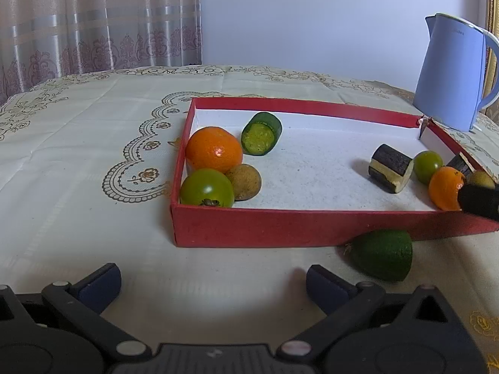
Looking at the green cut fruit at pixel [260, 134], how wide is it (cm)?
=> 3.1 centimeters
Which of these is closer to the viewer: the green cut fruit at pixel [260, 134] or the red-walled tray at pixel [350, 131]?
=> the green cut fruit
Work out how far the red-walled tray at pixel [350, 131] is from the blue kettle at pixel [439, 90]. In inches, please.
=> 12.5 inches
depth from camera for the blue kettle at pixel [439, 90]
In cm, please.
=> 39.0 centimeters
